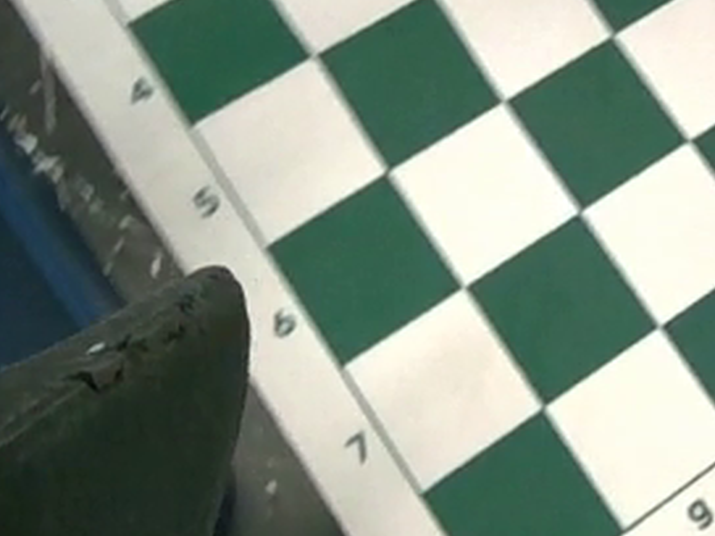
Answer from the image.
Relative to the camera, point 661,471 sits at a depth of 28.5 centimeters.
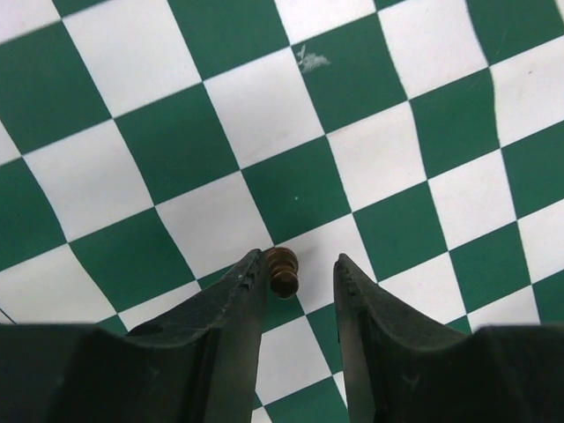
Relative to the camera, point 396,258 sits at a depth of 17.4 centimeters.
